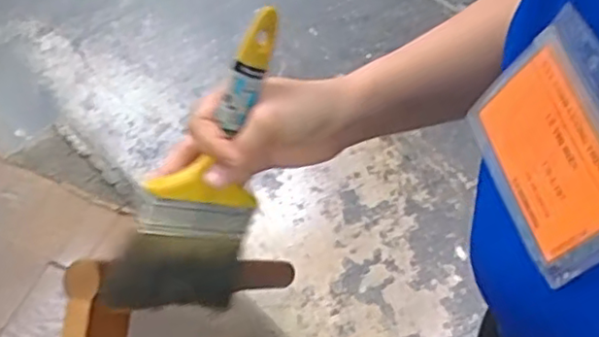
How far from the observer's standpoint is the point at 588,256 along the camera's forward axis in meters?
0.270

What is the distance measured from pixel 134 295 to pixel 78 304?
0.092 metres

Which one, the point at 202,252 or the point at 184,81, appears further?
the point at 184,81

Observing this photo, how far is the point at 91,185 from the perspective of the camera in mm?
1240

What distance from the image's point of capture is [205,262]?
0.496m

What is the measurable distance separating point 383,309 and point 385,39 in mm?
810

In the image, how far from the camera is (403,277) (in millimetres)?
1509

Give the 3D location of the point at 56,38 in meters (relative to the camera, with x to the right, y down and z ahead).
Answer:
(-0.747, -0.401, 1.958)

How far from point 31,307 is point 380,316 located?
0.752 meters

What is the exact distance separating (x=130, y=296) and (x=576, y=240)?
0.325 metres

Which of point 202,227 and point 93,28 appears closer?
point 202,227

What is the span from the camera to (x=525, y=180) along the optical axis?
299mm

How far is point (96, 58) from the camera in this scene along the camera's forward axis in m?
1.918

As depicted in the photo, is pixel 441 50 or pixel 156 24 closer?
pixel 441 50

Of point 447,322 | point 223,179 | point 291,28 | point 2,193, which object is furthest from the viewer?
point 291,28

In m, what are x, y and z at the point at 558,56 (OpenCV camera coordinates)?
(0.116, -0.050, 0.282)

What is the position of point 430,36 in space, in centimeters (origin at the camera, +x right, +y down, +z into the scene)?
(10.1, -10.2, 48.8)

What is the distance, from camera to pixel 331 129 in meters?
0.472

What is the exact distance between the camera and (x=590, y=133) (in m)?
0.268

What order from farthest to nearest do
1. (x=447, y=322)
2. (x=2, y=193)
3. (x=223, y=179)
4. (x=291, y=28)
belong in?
(x=291, y=28) → (x=447, y=322) → (x=2, y=193) → (x=223, y=179)

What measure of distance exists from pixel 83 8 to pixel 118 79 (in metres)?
0.295

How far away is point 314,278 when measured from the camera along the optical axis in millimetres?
1523

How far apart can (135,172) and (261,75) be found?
1332mm
